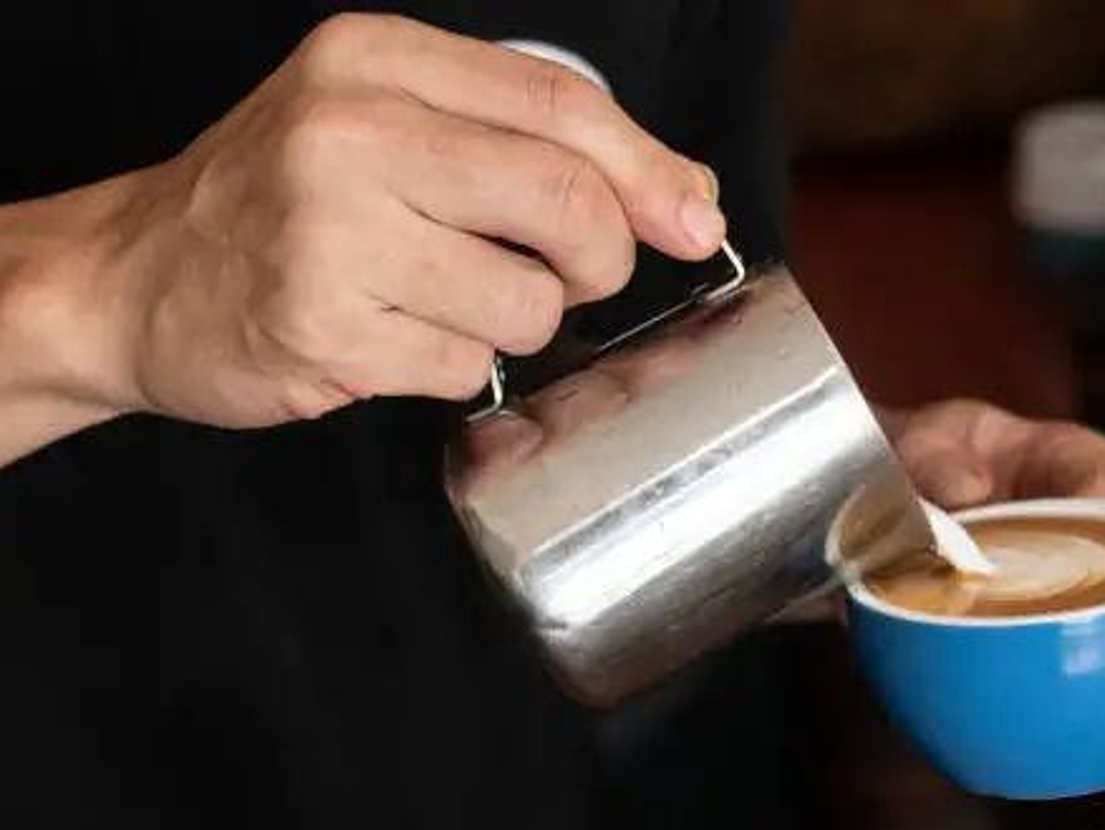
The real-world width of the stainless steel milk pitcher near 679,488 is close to 0.10 meters.
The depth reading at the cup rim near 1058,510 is 0.85 meters.
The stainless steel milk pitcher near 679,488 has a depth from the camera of 0.75 meters.
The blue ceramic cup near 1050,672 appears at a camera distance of 0.77 meters.
